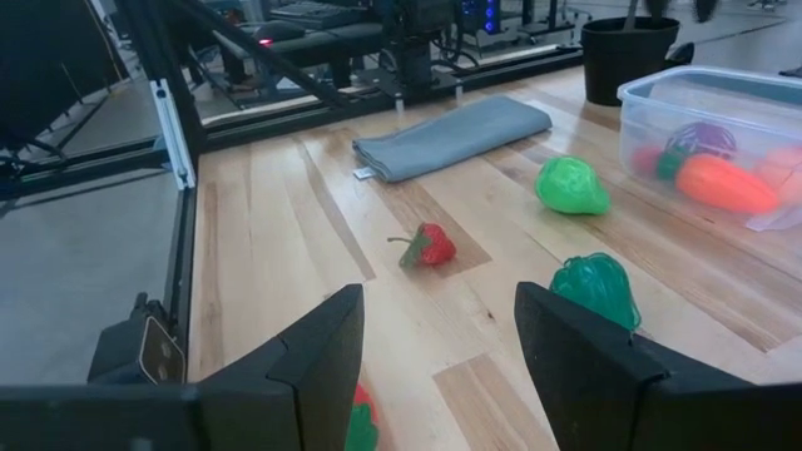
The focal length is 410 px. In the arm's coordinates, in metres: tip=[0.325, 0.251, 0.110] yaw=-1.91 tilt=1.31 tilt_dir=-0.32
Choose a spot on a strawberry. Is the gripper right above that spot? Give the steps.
Strawberry: at (430, 251)
Where the gripper would land: below the image
Error right in the image ≈ 0.001 m
Error up in the image ≈ 0.166 m
Image right, in the arm's axes = (cos(yaw), sin(yaw)) = (cos(-1.91), sin(-1.91)) = (-0.333, -0.943)
Image up, in the arm's axes = (-sin(yaw), cos(yaw)) = (0.943, -0.333)
Move = error right × image right + error up × image up = 0.001 × (-0.333, -0.943) + 0.166 × (0.943, -0.333) = (0.156, -0.056) m
New position = tip + move = (0.325, 0.251) + (0.156, -0.056) = (0.481, 0.195) m
Length of the move = √(0.156² + (-0.056)²) = 0.166 m
Lined up (within 0.02 m)? 0.166 ≥ 0.02, so no
